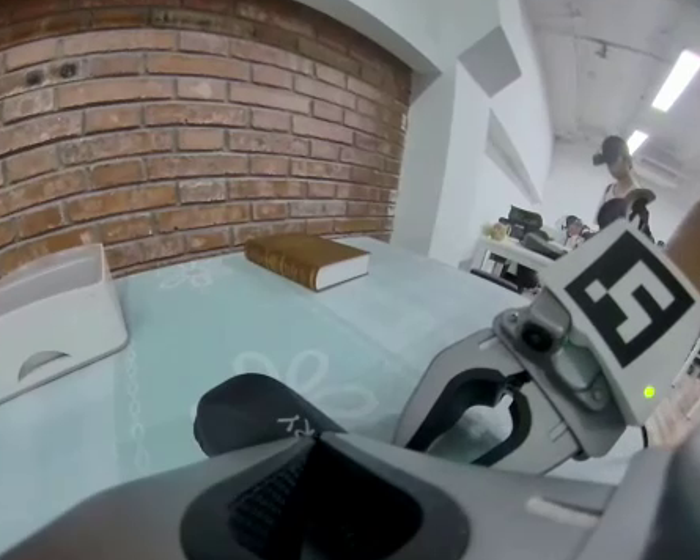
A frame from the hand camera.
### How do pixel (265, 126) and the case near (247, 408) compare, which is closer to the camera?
The case near (247, 408).

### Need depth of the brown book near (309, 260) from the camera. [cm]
39.9 centimeters.

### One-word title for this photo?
Robotics

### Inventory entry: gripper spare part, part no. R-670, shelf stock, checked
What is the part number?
The part number is R-670.

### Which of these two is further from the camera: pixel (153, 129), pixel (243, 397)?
Pixel (153, 129).

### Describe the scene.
A table with a pale blue-green floral covering stands by a brick wall, holding a brown book, a white bin-like container and a dark rounded case. Grey gripper parts fill the foreground, one carrying a black-and-white square marker. In the background, a person stands in a bright white room with cluttered furniture.

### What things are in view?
Book, white container, dark case, grippers, table, brick wall, person

